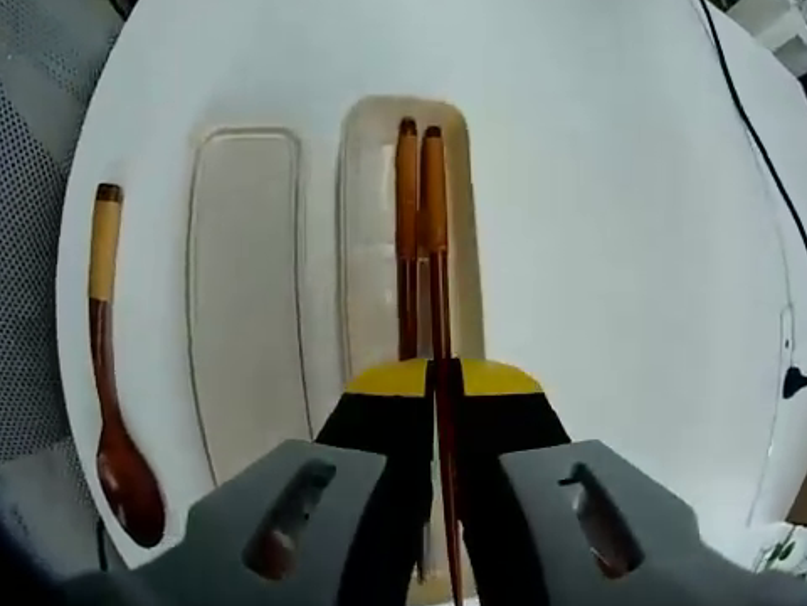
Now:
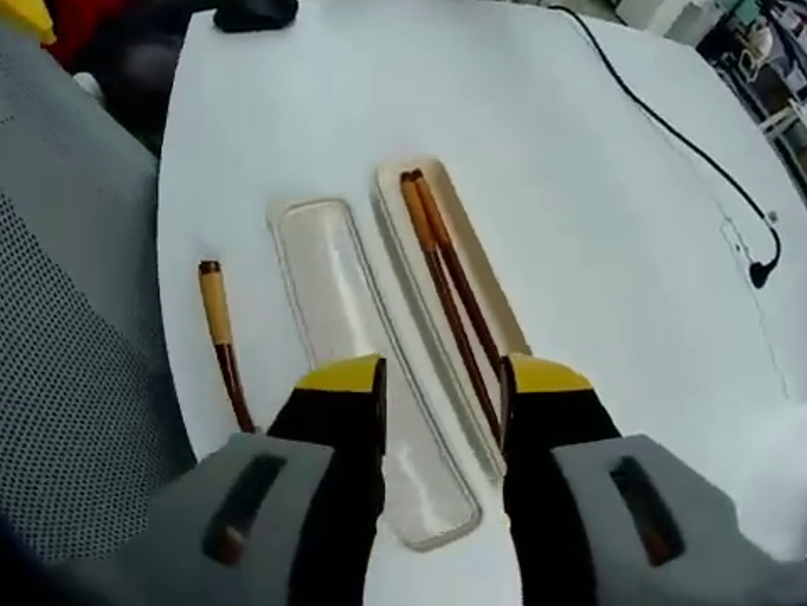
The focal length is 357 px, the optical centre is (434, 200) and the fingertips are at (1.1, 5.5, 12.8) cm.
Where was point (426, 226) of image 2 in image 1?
[416, 199]
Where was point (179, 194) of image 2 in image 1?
[118, 85]
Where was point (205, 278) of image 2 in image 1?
[101, 207]
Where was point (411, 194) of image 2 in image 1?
[408, 151]
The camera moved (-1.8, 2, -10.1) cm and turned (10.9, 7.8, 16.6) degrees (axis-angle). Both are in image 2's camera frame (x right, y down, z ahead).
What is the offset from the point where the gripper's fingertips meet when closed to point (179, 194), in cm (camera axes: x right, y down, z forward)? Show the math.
Same point in image 1: (118, 85)
Lens distortion: too large to triangulate
Depth ≈ 21.5 cm
Right of the camera ≈ -19.0 cm
Down from the camera ≈ -0.5 cm
From the fingertips = (right, down, depth) − fingertips = (-19.0, -0.5, 21.5) − (1.1, 5.5, 12.8) = (-20.1, -6.0, 8.7) cm
Would closing now pinch that exact spot? no
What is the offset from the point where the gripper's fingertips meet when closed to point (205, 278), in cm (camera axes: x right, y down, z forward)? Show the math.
Same point in image 1: (101, 207)
Lens distortion: too large to triangulate
Depth ≈ 18.6 cm
Right of the camera ≈ -14.3 cm
Down from the camera ≈ 4.9 cm
From the fingertips = (right, down, depth) − fingertips = (-14.3, 4.9, 18.6) − (1.1, 5.5, 12.8) = (-15.4, -0.6, 5.8) cm
Would closing now pinch that exact spot? no
